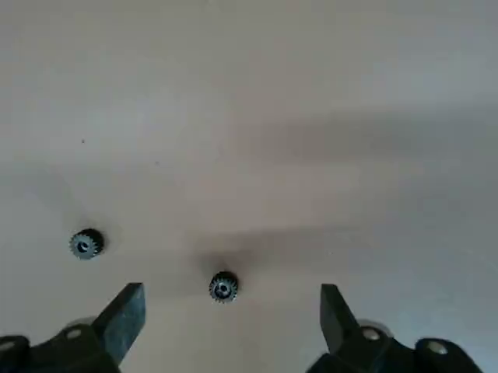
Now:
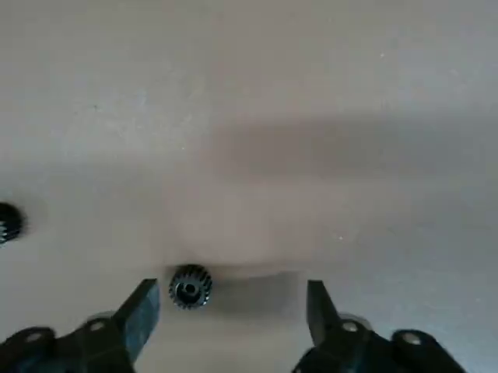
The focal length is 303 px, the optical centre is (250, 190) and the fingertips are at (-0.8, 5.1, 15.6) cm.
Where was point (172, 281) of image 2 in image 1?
[211, 283]
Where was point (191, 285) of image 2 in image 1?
[224, 285]
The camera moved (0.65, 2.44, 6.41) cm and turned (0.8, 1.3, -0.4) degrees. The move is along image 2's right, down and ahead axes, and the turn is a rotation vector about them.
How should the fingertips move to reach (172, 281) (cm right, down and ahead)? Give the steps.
In image 1: (211, 283)
Lens distortion: small
Corrected for the turn = (211, 283) rotated by (-0.8, -1.3, 0.4) degrees = (203, 288)
Parallax in x = 203 - 172 = 31 px
Pixels from centre = 203 - 250 = -47 px
Depth = (focal length × move right - pixels from centre × move ahead) / parallax = (303 × 0.65 - (-47) × 6.41) / 31 = (196.95 - (-301.27)) / 31 = 498.22 / 31 = 16.1 cm
Right of the camera = (x - centre x) × depth / focal length = (172 - 250) × 16.1 / 303 = -4.1 cm
Down from the camera = (y - centre y) × depth / focal length = (281 - 190) × 16.1 / 303 = 4.8 cm
Offset = (right, down, depth) - fingertips = (-4.1, 4.8, 16.1) - (-0.8, 5.1, 15.6) = (-3.3, -0.3, 0.5) cm
Between the fingers? maybe
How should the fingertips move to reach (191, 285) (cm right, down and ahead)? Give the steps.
In image 1: (224, 285)
Lens distortion: small
Corrected for the turn = (224, 285) rotated by (-0.8, -1.3, 0.4) degrees = (216, 290)
Parallax in x = 216 - 191 = 25 px
Pixels from centre = 216 - 250 = -34 px
Depth = (focal length × move right - pixels from centre × move ahead) / parallax = (303 × 0.65 - (-34) × 6.41) / 25 = (196.95 - (-217.94)) / 25 = 414.89 / 25 = 16.6 cm
Right of the camera = (x - centre x) × depth / focal length = (191 - 250) × 16.6 / 303 = -3.2 cm
Down from the camera = (y - centre y) × depth / focal length = (285 - 190) × 16.6 / 303 = 5.2 cm
Offset = (right, down, depth) - fingertips = (-3.2, 5.2, 16.6) - (-0.8, 5.1, 15.6) = (-2.4, 0.1, 1.0) cm
Between the fingers? maybe
